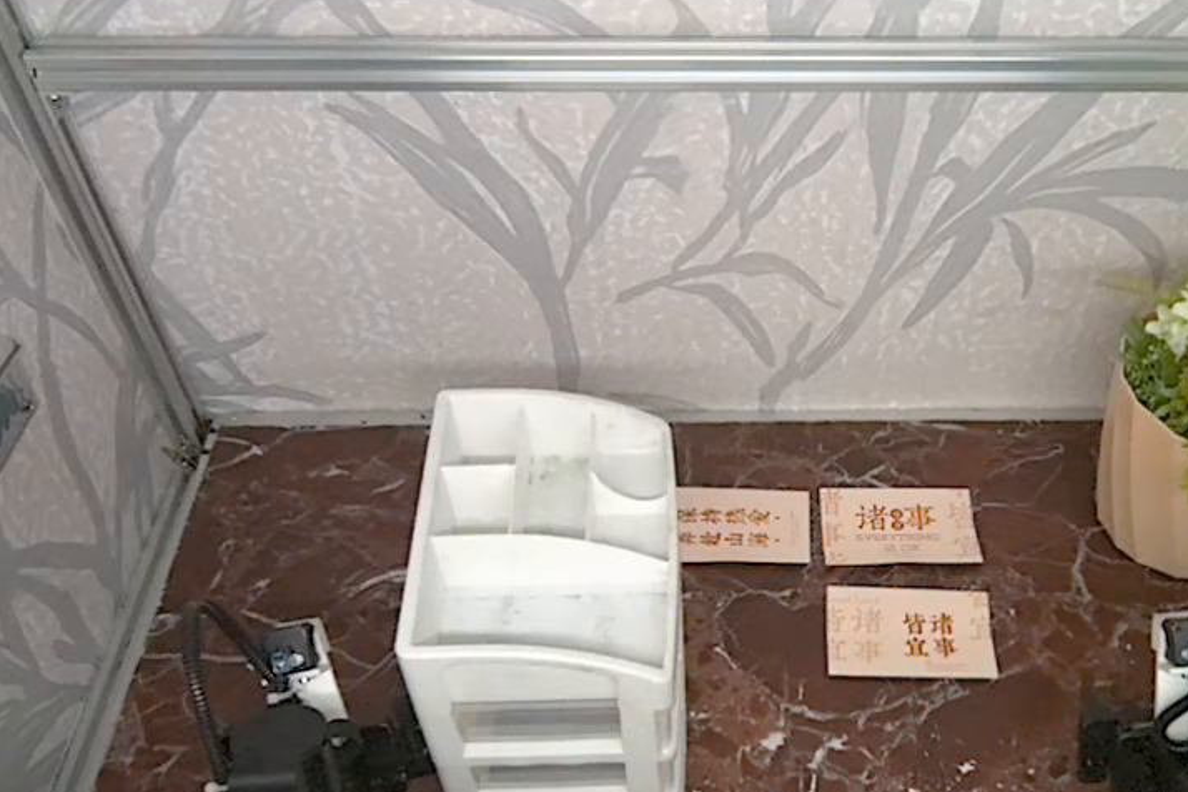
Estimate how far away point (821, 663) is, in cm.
105.0
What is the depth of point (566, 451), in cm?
92.2
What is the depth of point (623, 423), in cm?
90.8
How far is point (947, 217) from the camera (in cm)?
110.3
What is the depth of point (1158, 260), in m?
1.138
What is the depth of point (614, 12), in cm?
95.4
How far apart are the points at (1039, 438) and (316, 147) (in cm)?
72.2
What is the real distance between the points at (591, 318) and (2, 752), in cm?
62.6
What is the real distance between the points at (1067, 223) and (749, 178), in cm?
29.5
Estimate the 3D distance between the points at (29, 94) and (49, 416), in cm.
26.1
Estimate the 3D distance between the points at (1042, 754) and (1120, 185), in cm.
49.7
